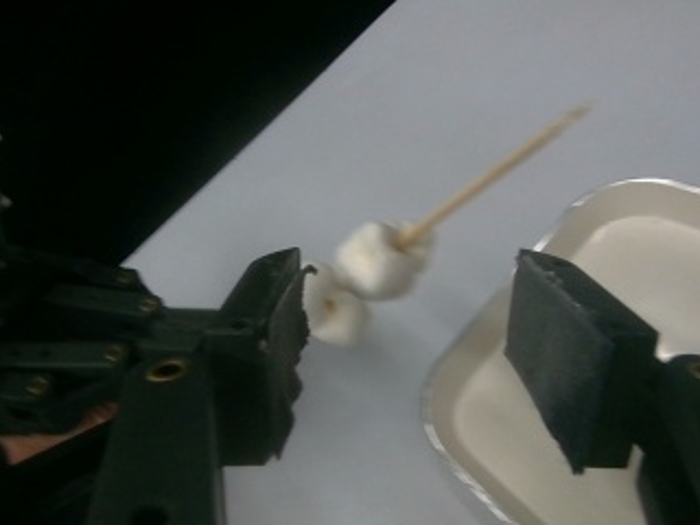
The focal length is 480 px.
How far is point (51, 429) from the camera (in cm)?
14.8
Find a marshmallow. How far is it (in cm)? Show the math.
Position in the image: (379, 270)
Opposite edges: (385, 224), (385, 298)
Apparent size = 298 - 224 = 74 px
Real size ~ 1.8 cm
Distance from the camera = focal length * real size / apparent size = 480 * 1.8 / 74 = 11.7 cm
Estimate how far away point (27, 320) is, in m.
0.169
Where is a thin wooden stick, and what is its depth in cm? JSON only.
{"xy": [410, 235], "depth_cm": 11.7}
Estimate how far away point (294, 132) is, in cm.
42.5
